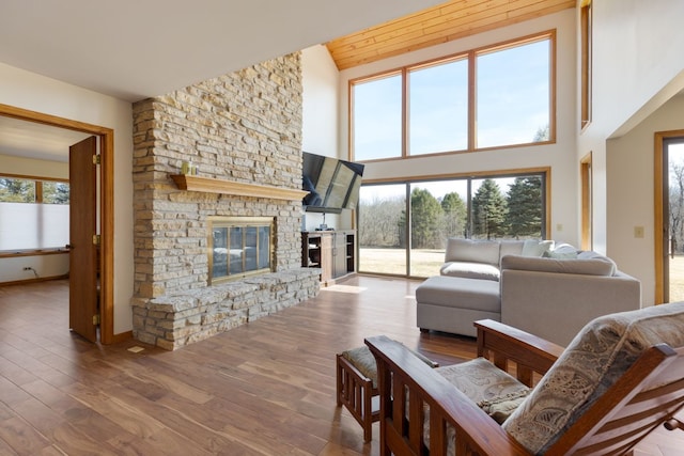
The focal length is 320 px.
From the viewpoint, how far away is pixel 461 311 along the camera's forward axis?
3098 mm

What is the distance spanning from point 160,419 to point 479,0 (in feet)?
22.9

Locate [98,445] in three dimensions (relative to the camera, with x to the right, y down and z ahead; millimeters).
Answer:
(-1255, 1125, 1667)

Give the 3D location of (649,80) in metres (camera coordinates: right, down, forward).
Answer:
(2.39, -1.15, 2.51)

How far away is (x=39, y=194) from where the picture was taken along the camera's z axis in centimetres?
636

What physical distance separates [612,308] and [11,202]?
8.98 metres

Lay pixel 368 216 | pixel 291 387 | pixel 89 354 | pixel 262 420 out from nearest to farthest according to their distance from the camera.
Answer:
1. pixel 262 420
2. pixel 291 387
3. pixel 89 354
4. pixel 368 216

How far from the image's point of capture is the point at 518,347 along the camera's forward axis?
59.6 inches

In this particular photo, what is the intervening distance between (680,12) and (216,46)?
3.05 m

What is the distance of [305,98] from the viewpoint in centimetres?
610

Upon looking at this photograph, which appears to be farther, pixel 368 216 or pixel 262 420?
pixel 368 216

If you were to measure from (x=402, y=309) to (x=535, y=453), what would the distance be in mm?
3394

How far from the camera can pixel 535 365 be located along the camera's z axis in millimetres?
1436

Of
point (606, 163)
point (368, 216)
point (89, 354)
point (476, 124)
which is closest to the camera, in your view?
point (89, 354)

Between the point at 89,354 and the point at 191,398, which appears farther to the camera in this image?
the point at 89,354

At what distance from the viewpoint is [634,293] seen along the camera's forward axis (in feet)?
8.05

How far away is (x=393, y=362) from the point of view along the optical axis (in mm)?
1241

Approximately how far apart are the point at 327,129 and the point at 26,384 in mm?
5873

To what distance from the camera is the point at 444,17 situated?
5.78 m

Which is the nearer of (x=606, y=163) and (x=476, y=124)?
(x=606, y=163)

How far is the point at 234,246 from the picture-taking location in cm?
402

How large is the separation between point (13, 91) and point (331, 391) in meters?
3.24

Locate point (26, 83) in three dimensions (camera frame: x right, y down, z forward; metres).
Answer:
(-2.45, -1.12, 2.51)
